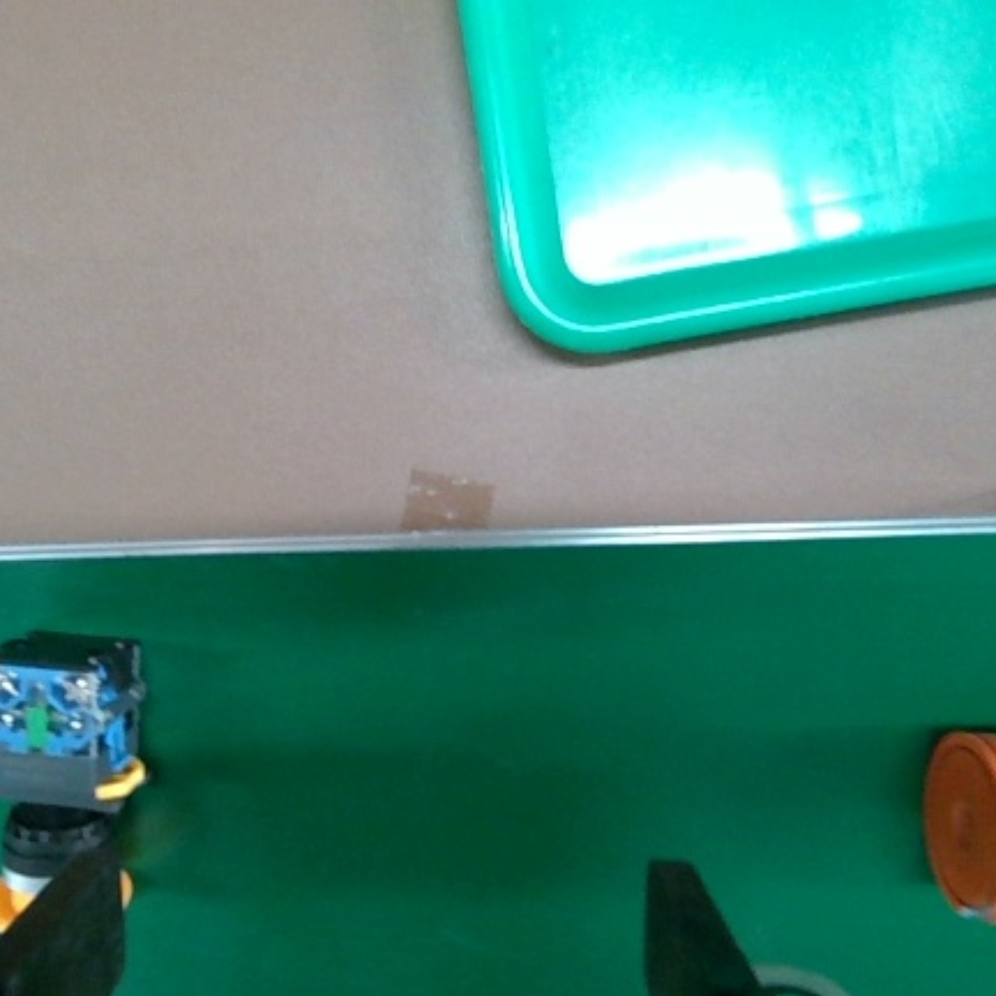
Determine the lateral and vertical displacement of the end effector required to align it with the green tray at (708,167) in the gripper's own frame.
9.3 cm to the right and 16.8 cm up, roughly.
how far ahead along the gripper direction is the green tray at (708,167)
Roughly 13.5 cm ahead of the tips.
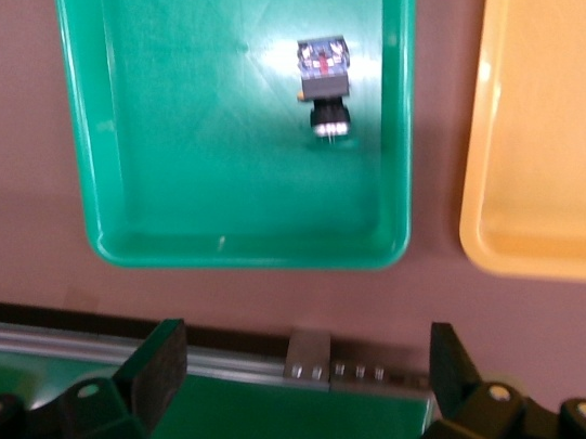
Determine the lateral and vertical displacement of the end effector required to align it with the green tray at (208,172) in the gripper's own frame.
9.4 cm to the left and 4.5 cm up, roughly.
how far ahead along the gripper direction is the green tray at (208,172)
Roughly 18.3 cm ahead of the tips.
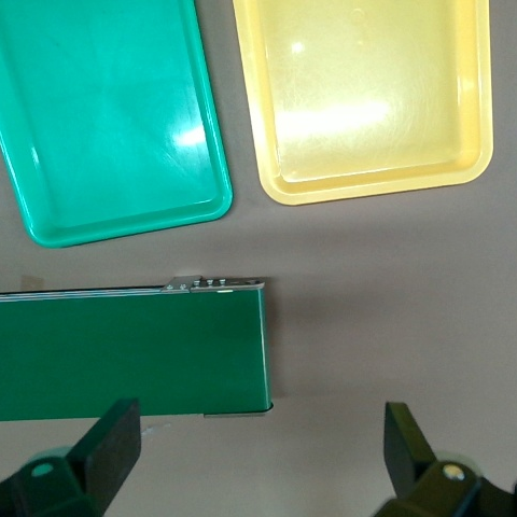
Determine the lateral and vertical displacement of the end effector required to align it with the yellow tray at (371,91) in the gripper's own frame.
10.3 cm to the right and 21.7 cm up, roughly.
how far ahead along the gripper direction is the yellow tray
Roughly 34.1 cm ahead of the tips.
